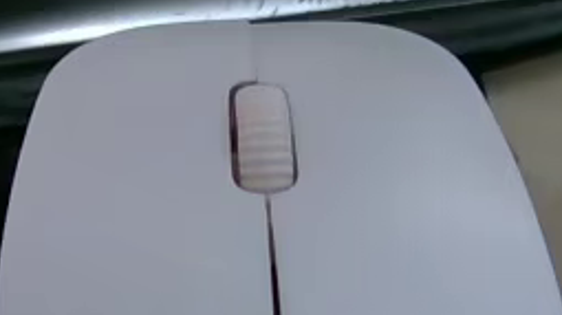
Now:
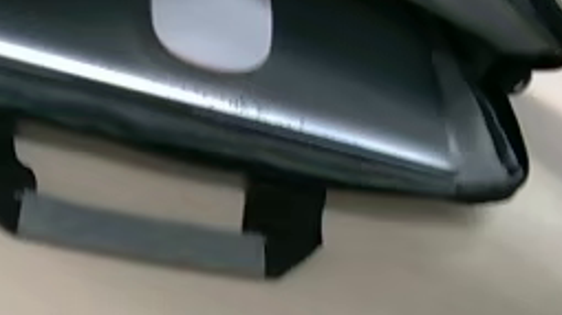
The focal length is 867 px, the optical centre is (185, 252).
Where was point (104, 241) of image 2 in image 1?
out of view
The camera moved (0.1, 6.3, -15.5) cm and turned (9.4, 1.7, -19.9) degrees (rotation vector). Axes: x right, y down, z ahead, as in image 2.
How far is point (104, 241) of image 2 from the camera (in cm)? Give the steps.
Match in image 1: out of view, so can't triangulate
Estimated depth ≈ 32.3 cm
